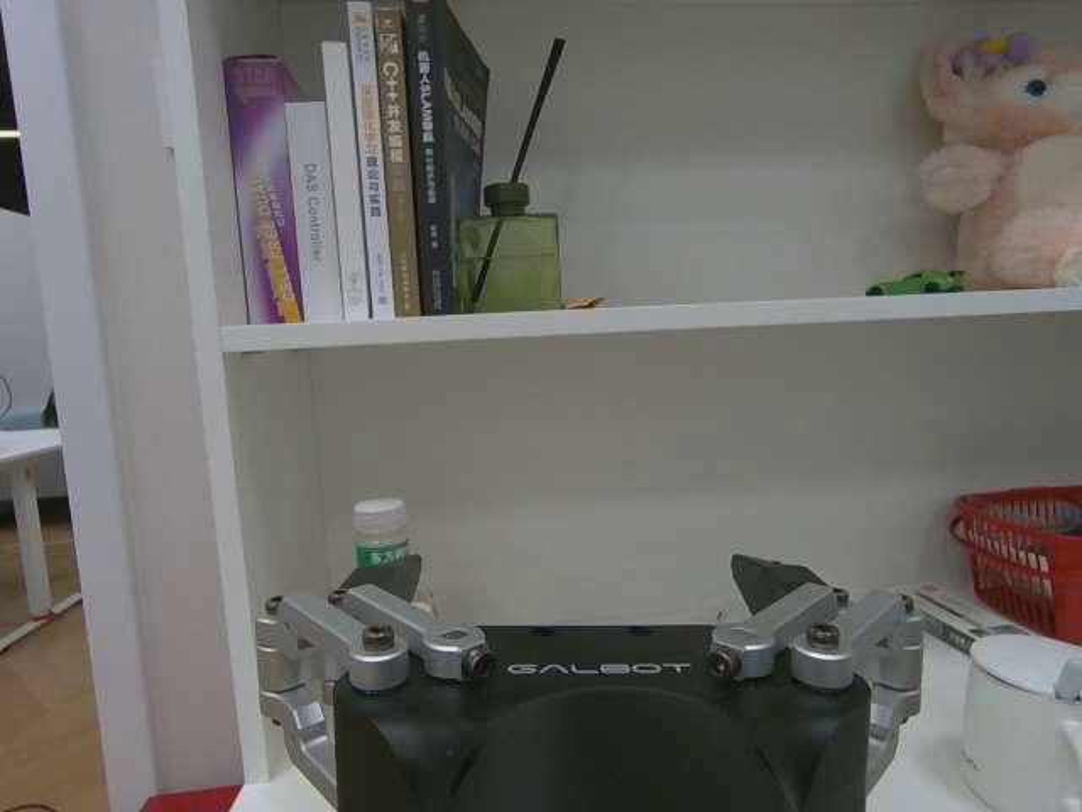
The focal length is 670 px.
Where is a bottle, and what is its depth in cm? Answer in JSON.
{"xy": [381, 520], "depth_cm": 51.3}
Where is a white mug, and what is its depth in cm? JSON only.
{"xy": [1023, 731], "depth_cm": 41.8}
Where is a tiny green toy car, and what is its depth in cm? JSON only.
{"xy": [934, 279], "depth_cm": 56.6}
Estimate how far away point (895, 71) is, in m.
0.73
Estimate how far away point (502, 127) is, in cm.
70.1
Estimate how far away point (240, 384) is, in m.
0.50
